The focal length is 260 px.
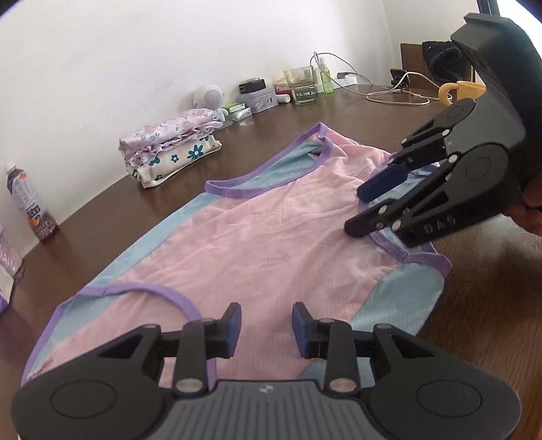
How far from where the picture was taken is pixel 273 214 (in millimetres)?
264

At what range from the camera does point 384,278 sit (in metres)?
0.17

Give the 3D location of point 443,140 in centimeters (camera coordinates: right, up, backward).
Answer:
(12.8, 6.3, -15.8)

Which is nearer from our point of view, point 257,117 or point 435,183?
point 435,183

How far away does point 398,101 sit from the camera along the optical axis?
22.19 inches

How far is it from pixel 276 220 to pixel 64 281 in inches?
12.35

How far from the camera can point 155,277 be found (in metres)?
0.23

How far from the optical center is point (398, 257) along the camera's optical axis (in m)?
0.18

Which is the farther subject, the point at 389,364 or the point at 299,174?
the point at 299,174

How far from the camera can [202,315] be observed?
0.594 feet

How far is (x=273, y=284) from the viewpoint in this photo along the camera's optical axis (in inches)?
7.54

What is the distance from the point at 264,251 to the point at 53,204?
1.946ft

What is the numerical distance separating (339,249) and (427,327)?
93 millimetres

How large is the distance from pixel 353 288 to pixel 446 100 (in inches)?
21.85

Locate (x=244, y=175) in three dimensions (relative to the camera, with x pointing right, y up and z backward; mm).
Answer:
(-35, 60, -347)

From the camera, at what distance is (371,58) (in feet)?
3.65

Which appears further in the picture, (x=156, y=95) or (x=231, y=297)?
(x=156, y=95)
